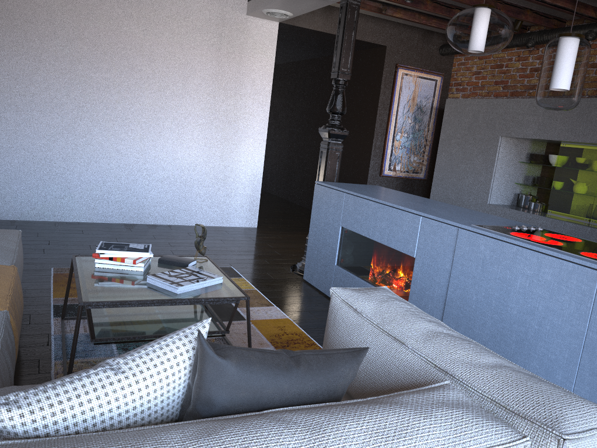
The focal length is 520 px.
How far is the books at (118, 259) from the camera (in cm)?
273.8
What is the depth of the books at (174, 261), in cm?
291.0
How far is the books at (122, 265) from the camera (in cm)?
276.9
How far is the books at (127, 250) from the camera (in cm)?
275.5
